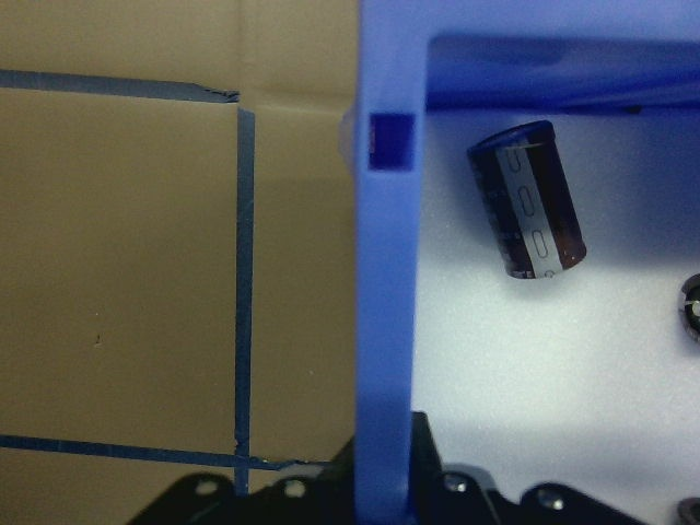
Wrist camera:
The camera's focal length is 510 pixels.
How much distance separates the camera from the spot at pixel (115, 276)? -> 13 in
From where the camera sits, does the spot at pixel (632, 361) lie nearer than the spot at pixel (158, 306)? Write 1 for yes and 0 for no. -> 1
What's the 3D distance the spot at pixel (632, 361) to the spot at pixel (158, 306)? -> 11 in
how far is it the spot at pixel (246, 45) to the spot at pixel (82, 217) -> 6 in
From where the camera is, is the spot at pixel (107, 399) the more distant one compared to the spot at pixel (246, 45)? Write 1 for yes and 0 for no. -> 1
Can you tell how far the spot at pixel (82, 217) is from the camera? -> 12 in
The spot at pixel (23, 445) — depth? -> 14 in
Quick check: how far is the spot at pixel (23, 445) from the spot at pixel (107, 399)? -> 3 in
